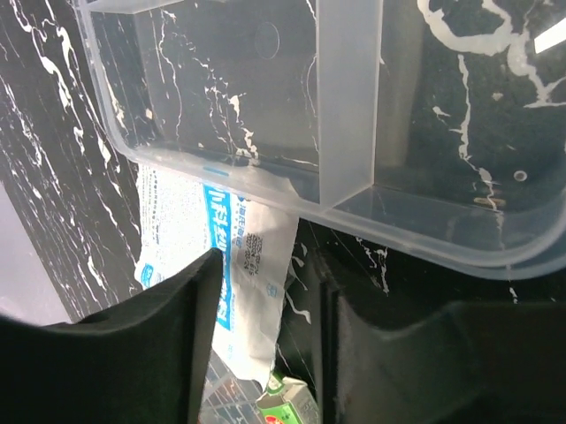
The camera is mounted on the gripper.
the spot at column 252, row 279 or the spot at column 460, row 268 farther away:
The spot at column 252, row 279
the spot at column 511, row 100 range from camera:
8.8 centimeters
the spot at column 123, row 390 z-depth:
5.9 centimeters
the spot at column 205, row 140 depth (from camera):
17.6 centimeters
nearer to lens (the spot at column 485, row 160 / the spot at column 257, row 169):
The spot at column 485, row 160
